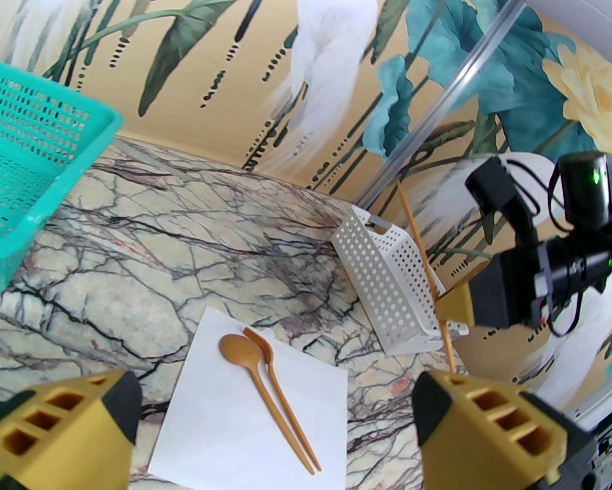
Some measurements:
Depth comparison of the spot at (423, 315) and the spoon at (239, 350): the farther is the spot at (423, 315).
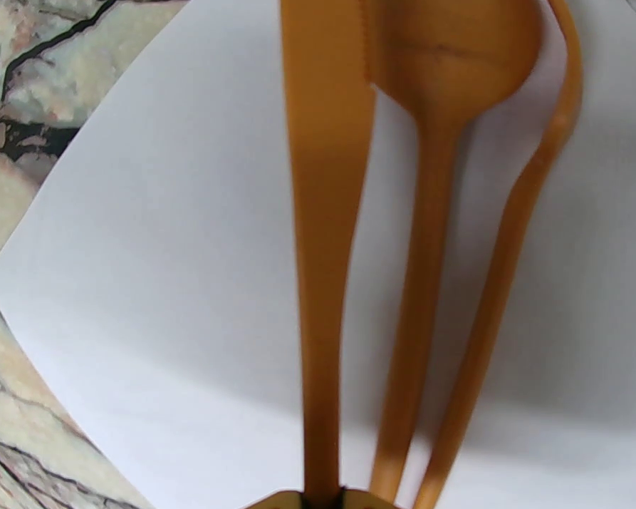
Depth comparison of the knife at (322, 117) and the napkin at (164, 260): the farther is the napkin.
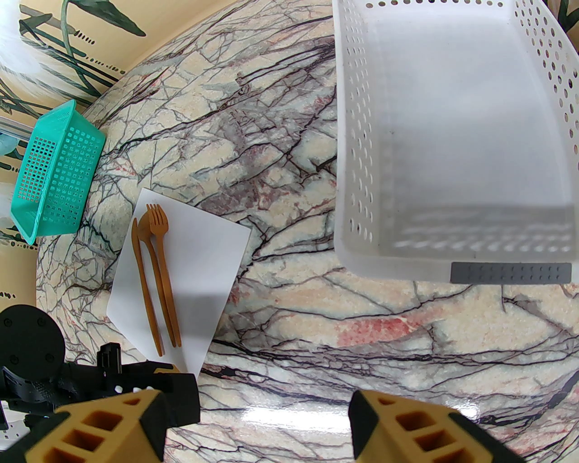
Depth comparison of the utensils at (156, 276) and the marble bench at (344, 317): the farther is the utensils.
